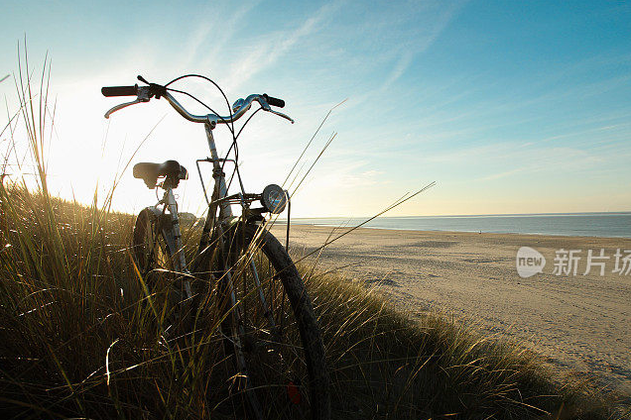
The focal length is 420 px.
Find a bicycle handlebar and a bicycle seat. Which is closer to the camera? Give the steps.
Bicycle handlebar: pixel (188, 115), depth ≈ 126.5 cm
Bicycle seat: pixel (159, 171), depth ≈ 156.3 cm
Depths: 126.5 < 156.3
Closer: bicycle handlebar
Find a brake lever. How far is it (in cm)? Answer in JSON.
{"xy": [125, 104], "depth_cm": 129.1}
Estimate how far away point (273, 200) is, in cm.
113.4
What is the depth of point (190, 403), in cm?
95.1
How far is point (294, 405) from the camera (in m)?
1.315
